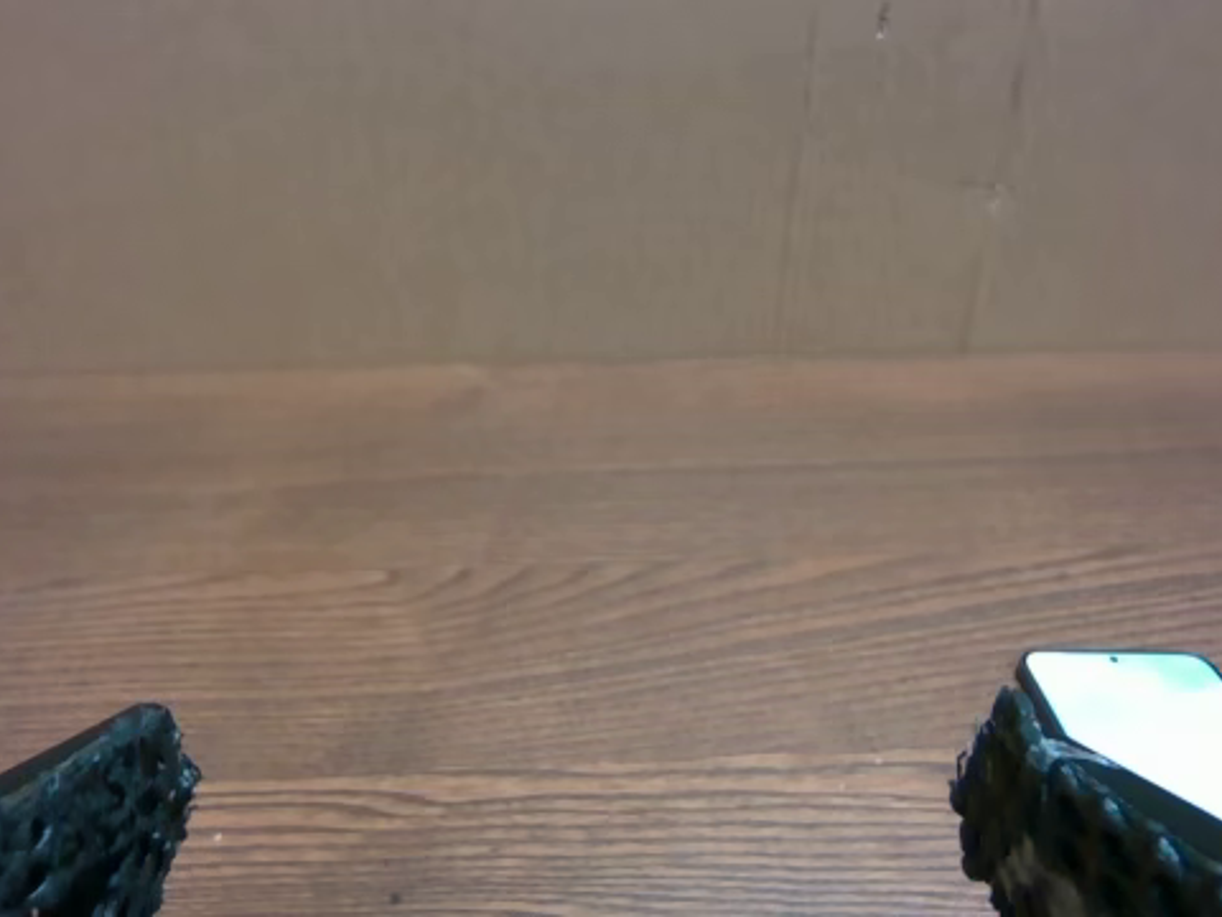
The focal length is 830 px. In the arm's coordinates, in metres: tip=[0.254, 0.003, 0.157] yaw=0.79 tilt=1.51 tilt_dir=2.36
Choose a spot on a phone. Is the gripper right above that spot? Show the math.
Phone: pixel (1151, 709)
Going straight down, the gripper lands: below the picture
Offset right in the picture ≈ 0.213 m
Offset up in the picture ≈ 0.157 m
Picture right, in the arm's axes = (cos(yaw), sin(yaw)) = (cos(0.79), sin(0.79)) = (0.704, 0.710)
Picture up, in the arm's axes = (-sin(yaw), cos(yaw)) = (-0.710, 0.704)
Move = offset right · picture right + offset up · picture up = 0.213 · (0.704, 0.710) + 0.157 · (-0.710, 0.704) = (0.038, 0.262) m
Target = tip + move = (0.254, 0.003) + (0.038, 0.262) = (0.292, 0.265) m
Distance to move = √(0.038² + 0.262²) = 0.265 m
Lined up (within 0.02 m)? 0.265 ≥ 0.02, so no
